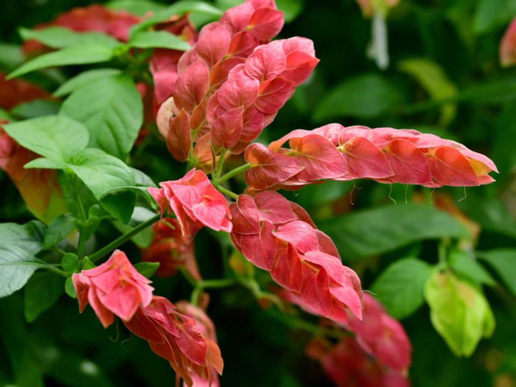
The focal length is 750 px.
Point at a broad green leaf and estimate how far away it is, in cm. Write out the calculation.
Position in the image: (388, 228)
Opposite edges: (321, 229), (465, 226)
Span in the image = √((465 − 321)² + (229 − 226)²) = 144 px
Real span ≈ 5.3 cm
Depth = focal length × real span ÷ span in the image = 750 × 5.3 ÷ 144 = 27.6 cm
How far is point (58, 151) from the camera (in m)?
0.186
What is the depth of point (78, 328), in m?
0.294
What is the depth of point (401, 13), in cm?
35.5
